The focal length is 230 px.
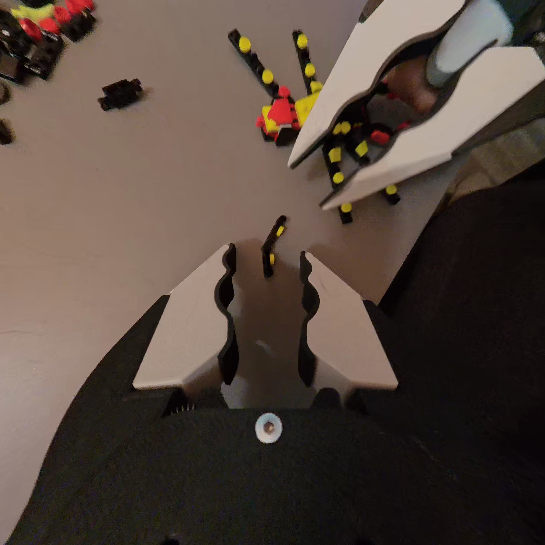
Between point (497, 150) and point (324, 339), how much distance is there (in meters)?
0.403

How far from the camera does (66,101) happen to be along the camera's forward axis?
136mm

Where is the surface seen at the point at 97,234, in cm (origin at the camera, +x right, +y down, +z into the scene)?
(-10.3, -2.3, 13.5)

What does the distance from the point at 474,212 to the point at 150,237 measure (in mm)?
268

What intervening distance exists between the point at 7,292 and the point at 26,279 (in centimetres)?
1.0

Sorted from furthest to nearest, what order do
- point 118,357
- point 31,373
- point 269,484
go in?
point 31,373, point 118,357, point 269,484

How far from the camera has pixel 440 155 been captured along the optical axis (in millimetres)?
109

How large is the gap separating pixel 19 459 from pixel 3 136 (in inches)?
6.66

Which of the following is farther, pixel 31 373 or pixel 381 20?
pixel 31 373

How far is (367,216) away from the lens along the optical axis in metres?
0.194

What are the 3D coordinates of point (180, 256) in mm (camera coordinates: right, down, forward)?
(-59, -10, 147)

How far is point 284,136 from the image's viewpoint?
0.168m

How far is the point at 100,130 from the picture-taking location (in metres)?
0.140

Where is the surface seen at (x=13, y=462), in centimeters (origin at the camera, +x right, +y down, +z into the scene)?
(-13.0, 9.6, 11.5)

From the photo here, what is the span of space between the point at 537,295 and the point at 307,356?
0.178 metres

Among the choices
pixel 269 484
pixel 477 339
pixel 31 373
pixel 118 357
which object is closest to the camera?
pixel 269 484

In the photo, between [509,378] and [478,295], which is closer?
[509,378]

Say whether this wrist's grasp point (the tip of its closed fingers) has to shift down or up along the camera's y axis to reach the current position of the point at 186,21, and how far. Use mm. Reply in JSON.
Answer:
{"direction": "up", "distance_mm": 163}

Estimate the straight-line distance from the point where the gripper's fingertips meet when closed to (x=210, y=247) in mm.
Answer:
42

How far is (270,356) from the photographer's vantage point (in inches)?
6.24

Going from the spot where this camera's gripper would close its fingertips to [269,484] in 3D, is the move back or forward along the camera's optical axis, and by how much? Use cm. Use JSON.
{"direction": "back", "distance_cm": 11.0}

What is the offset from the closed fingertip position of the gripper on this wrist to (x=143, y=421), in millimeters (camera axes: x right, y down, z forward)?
(-31, 50, -98)

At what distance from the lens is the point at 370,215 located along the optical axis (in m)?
0.195

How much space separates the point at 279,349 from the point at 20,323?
0.480 feet

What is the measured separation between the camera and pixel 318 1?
0.198 m

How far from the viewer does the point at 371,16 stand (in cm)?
9.9

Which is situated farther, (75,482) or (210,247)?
(210,247)
